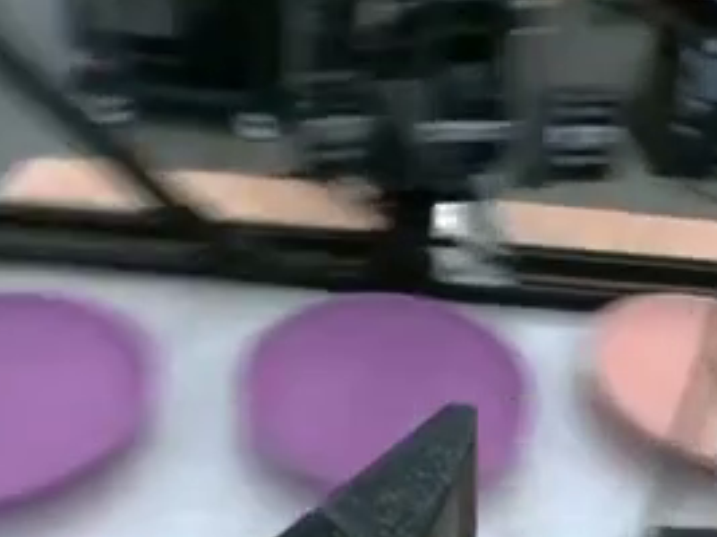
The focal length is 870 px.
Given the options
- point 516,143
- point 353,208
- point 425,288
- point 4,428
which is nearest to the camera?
point 516,143

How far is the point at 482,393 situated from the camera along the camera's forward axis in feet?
1.898

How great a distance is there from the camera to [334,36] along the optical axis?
48.1 centimetres

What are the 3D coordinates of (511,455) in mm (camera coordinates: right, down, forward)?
(99, 119, 544)

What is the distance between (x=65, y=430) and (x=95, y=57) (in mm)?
2413

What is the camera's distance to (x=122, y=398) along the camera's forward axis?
0.563 meters

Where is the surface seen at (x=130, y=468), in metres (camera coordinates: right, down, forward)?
(-0.129, 0.117, 0.530)

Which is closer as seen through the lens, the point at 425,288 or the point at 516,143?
the point at 516,143

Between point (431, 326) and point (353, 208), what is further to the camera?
point (353, 208)

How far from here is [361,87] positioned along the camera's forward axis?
478 mm

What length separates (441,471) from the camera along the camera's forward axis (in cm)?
8.4

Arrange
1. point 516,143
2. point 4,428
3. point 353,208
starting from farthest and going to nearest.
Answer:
point 353,208 > point 4,428 > point 516,143

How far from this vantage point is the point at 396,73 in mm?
467

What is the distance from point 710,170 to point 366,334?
251.7cm

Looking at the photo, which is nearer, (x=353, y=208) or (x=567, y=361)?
(x=567, y=361)

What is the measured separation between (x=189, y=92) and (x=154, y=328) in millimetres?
2225

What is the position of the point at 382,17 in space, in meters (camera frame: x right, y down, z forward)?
(0.015, -0.136, 0.478)

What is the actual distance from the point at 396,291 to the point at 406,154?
0.736ft

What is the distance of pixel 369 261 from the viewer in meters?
0.701

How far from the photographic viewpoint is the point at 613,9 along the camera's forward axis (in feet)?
13.214

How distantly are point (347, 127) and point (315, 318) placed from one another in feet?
0.583

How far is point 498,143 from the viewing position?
0.463 meters

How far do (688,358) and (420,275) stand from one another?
217mm
